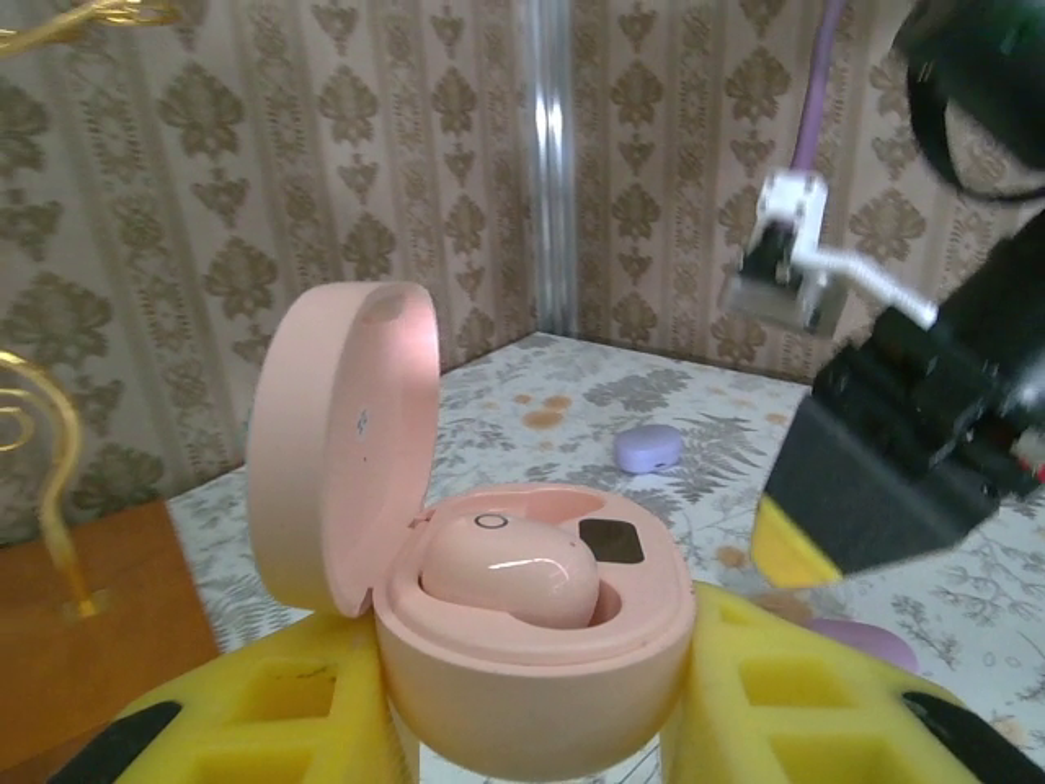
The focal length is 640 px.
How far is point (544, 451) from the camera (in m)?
0.57
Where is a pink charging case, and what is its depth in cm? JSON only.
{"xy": [516, 701], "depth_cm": 6.2}
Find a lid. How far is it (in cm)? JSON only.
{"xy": [350, 497], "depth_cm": 7.7}
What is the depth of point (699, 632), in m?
0.07
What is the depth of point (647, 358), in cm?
76.6
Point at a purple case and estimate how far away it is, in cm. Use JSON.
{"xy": [650, 448], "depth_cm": 51.7}
